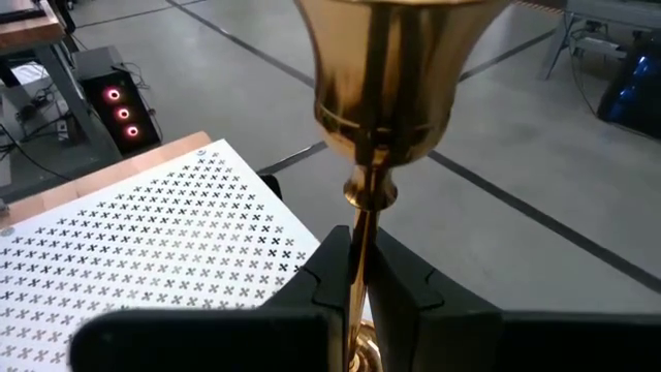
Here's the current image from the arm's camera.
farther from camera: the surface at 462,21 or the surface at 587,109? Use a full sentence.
Looking at the surface at 462,21 and the surface at 587,109, the one further back is the surface at 587,109.

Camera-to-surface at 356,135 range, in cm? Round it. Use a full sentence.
The camera sees the surface at 356,135 at a depth of 8 cm.

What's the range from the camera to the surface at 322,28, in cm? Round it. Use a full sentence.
The camera sees the surface at 322,28 at a depth of 7 cm.

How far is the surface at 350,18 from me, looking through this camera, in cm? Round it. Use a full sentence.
Measured from the camera, the surface at 350,18 is 6 cm away.

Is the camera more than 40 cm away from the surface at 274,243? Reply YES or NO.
NO.

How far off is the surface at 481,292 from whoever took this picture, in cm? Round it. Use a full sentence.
Along the camera's viewing axis, the surface at 481,292 is 131 cm out.

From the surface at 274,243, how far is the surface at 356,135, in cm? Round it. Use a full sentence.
Measured point to point, the surface at 274,243 and the surface at 356,135 are 20 cm apart.

